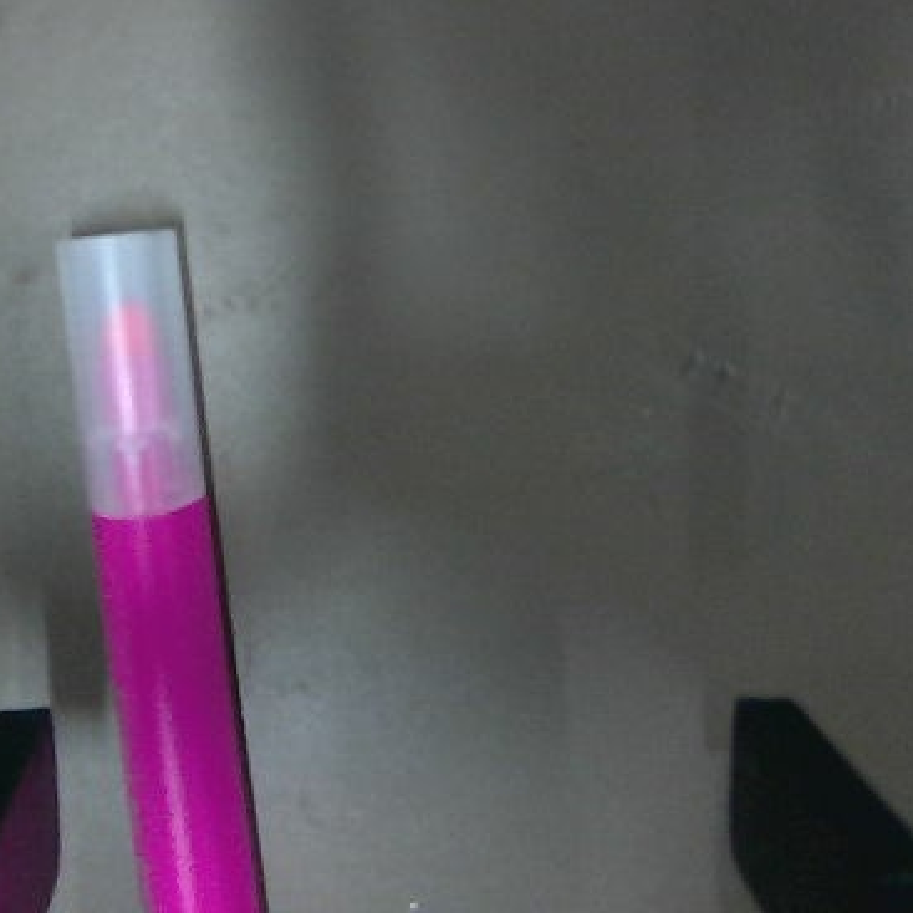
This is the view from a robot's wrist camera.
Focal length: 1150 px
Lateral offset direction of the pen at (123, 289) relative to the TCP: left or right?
Left
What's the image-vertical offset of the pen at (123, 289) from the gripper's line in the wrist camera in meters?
0.062 m up
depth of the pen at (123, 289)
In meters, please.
Approx. 0.150 m
